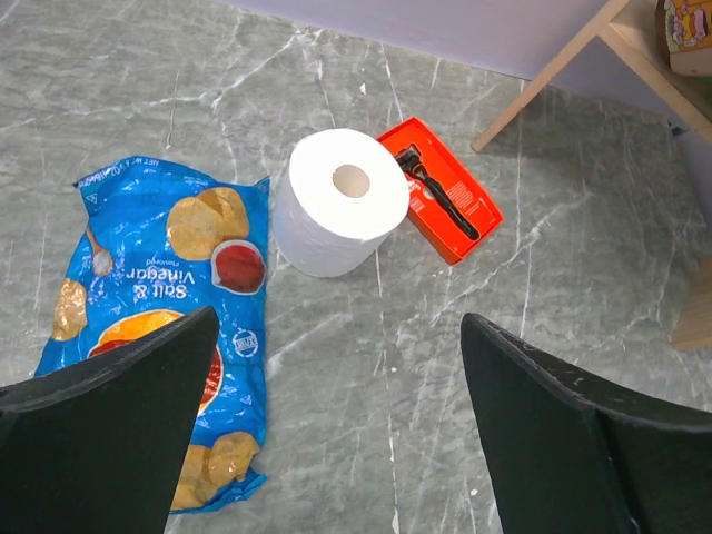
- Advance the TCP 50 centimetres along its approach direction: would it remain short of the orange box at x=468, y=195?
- no
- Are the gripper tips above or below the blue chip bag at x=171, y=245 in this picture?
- below
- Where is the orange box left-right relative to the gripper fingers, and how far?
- right by 14.3 centimetres
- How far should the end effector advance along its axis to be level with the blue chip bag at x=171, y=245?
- around 17.0 centimetres
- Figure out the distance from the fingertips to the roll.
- around 23.7 centimetres
